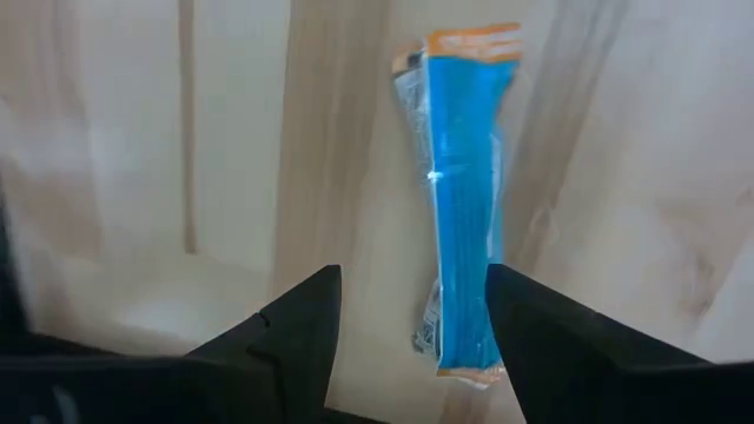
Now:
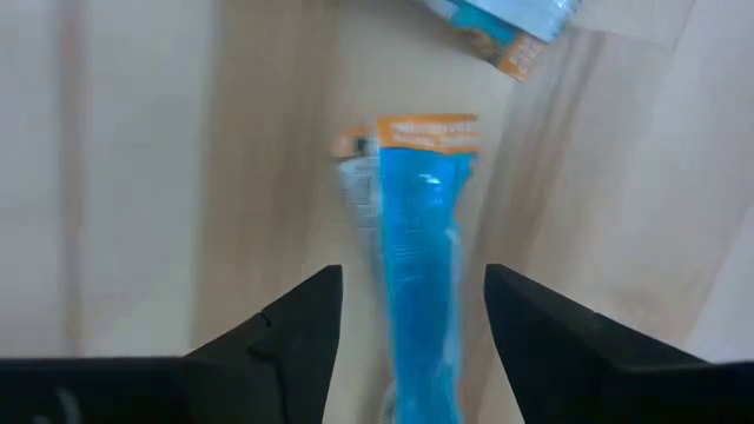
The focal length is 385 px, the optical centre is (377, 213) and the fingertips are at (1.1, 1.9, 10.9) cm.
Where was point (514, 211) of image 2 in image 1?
[556, 119]
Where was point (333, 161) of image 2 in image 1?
[390, 79]
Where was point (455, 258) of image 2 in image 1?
[497, 157]
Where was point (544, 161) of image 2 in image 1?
[586, 72]
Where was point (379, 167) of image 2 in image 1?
[428, 75]
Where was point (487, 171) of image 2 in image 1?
[529, 81]
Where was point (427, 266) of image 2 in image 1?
[470, 168]
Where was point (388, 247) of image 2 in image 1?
[435, 153]
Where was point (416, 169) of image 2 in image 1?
[462, 77]
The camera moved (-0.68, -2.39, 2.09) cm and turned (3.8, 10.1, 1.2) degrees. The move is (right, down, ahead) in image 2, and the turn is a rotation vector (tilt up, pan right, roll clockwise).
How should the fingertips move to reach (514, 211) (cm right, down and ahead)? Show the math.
Match in image 1: (556, 119)
Lens distortion: small
With the camera's turn undone = (556, 119) rotated by (-3.8, -10.1, -1.2) degrees = (476, 148)
Disparity in y = 148 - 211 = -63 px
Pixels from centre = 148 - 213 = -65 px
Depth = (focal length * move down - pixels from centre * move ahead) / disparity = (385 * (-2.39) - (-65) * 2.09) / (-63) = (-920.15 - (-135.85)) / (-63) = -784.3 / (-63) = 12.4 cm
Right of the camera = (x - centre x) * depth / focal length = (514 - 377) * 12.4 / 385 = 4.4 cm
Down from the camera = (y - centre y) * depth / focal length = (211 - 213) * 12.4 / 385 = -0.1 cm
From the fingertips = (right, down, depth) - fingertips = (4.4, -0.1, 12.4) - (1.1, 1.9, 10.9) = (3.3, -2.0, 1.5) cm
Between the fingers? no
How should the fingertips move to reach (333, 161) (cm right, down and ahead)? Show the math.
Match in image 1: (390, 79)
Lens distortion: small
With the camera's turn undone = (390, 79) rotated by (-3.8, -10.1, -1.2) degrees = (320, 106)
Disparity in y = 106 - 161 = -55 px
Pixels from centre = 106 - 213 = -107 px
Depth = (focal length * move down - pixels from centre * move ahead) / disparity = (385 * (-2.39) - (-107) * 2.09) / (-55) = (-920.15 - (-223.63)) / (-55) = -696.52 / (-55) = 12.7 cm
Right of the camera = (x - centre x) * depth / focal length = (333 - 377) * 12.7 / 385 = -1.5 cm
Down from the camera = (y - centre y) * depth / focal length = (161 - 213) * 12.7 / 385 = -1.7 cm
From the fingertips = (right, down, depth) - fingertips = (-1.5, -1.7, 12.7) - (1.1, 1.9, 10.9) = (-2.6, -3.6, 1.8) cm
Between the fingers? no
